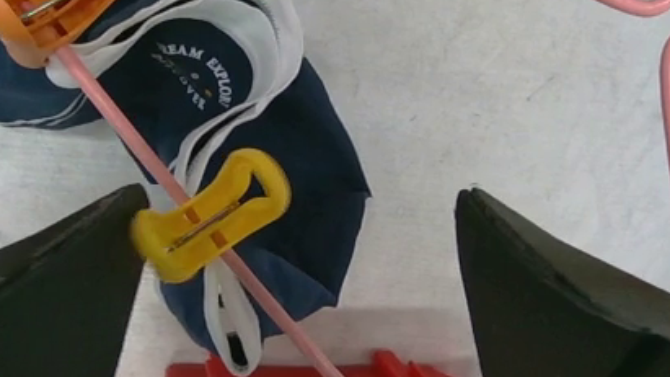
Imagine looking back at the camera from the far side of the scene. Would the orange clip at [52, 12] be on your right or left compared to the yellow clip at [186, 237]? Answer: right
If a reach ended at the yellow clip at [186, 237] instead of the orange clip at [52, 12], which way must the arm go to fix it, right or left? Answer: left
